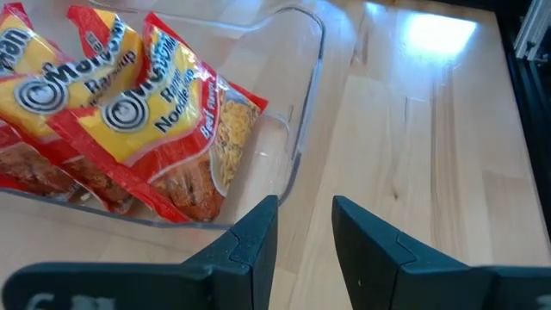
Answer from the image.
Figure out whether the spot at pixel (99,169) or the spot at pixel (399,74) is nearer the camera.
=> The spot at pixel (99,169)
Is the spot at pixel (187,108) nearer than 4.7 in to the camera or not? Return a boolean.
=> False
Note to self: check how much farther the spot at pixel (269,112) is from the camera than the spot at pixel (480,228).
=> Around 2.3 in
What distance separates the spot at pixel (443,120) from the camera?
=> Around 11.4 in
